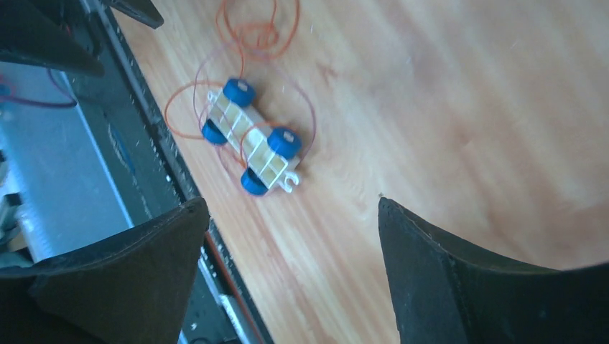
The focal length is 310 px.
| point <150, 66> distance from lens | 365 millimetres |
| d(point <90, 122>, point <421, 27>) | 467 millimetres |
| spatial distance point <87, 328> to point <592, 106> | 236 millimetres |
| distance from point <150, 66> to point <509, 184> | 379 millimetres |
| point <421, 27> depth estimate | 202 millimetres |
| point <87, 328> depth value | 68 millimetres |
